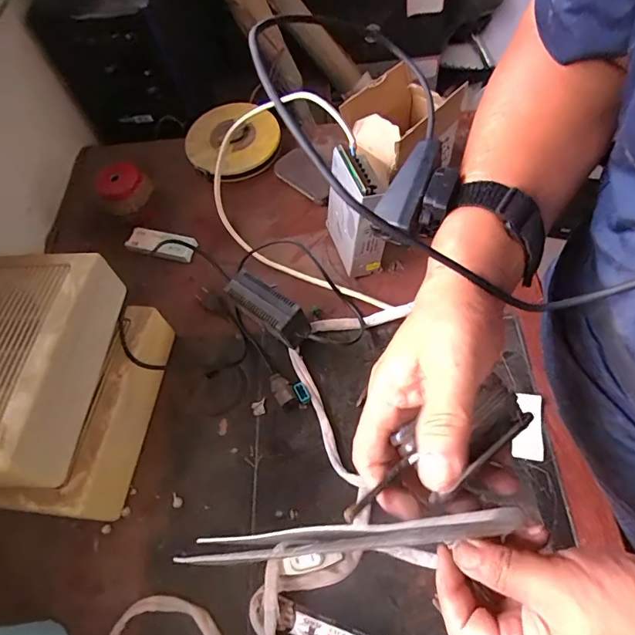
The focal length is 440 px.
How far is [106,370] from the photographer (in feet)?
1.496

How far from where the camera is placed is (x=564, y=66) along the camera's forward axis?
275mm

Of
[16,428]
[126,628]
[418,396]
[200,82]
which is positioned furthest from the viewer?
[200,82]

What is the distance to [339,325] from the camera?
53.4cm

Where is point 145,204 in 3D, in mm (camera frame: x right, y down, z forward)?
(-246, -163, 632)

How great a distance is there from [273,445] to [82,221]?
0.468 meters

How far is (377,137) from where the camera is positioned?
0.532m

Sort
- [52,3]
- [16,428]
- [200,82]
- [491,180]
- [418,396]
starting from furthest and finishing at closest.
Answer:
[200,82] → [52,3] → [16,428] → [491,180] → [418,396]

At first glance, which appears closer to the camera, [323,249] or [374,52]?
[323,249]

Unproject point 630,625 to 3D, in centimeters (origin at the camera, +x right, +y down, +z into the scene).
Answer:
(14.7, 14.4, 20.6)

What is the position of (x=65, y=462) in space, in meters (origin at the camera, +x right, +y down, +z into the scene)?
(-0.225, 0.129, 0.398)

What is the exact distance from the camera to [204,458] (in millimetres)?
481

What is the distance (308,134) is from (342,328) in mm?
344

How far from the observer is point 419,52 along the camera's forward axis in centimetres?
106.2

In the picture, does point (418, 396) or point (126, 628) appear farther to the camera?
point (126, 628)

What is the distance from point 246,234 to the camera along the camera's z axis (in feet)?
2.038

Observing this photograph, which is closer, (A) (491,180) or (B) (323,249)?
(A) (491,180)

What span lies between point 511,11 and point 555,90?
3.965 ft

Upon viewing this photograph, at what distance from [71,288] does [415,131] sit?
400 millimetres

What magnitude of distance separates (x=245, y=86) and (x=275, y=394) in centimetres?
70.8

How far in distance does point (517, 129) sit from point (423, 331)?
0.148m

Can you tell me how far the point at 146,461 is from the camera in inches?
18.98

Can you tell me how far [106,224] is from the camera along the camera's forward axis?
703 millimetres
